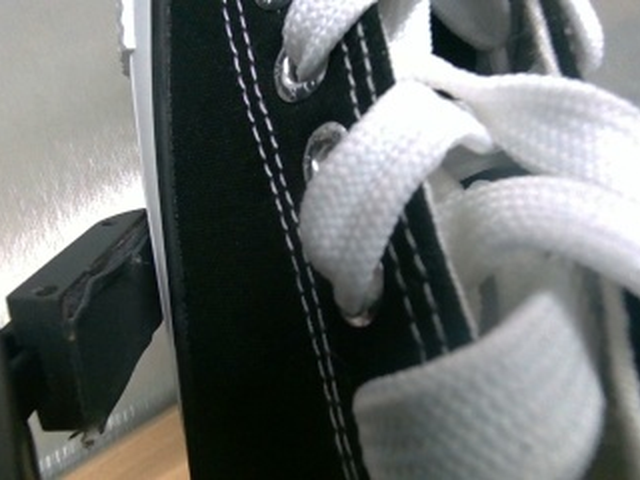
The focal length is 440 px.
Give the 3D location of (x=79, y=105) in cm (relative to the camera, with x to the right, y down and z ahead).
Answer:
(-17.1, -9.5, 30.1)

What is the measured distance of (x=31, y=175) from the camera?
0.947 feet

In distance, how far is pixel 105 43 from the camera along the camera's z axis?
310 millimetres

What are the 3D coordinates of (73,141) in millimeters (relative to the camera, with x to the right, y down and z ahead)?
(-172, -69, 297)

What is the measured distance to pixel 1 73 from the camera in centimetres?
29.3

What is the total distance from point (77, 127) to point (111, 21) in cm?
8.5

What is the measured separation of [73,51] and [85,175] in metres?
0.09

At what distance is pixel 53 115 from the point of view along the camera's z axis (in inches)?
11.67

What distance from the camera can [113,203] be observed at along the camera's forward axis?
296 millimetres

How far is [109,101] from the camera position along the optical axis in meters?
0.30

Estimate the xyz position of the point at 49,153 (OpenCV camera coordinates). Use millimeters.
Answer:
(-187, -60, 293)

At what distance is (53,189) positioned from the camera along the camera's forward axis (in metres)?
0.29

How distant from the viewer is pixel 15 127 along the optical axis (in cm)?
29.0

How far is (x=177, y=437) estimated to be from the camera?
297mm
